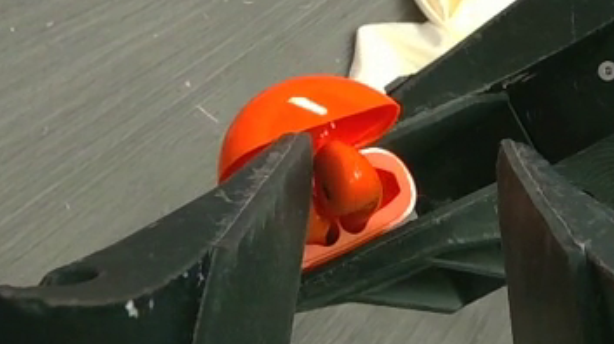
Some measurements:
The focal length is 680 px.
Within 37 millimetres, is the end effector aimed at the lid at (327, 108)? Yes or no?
yes
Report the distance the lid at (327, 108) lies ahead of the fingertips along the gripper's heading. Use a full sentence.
The remaining forward travel before the fingers are even with the lid at (327, 108) is 1.0 centimetres.
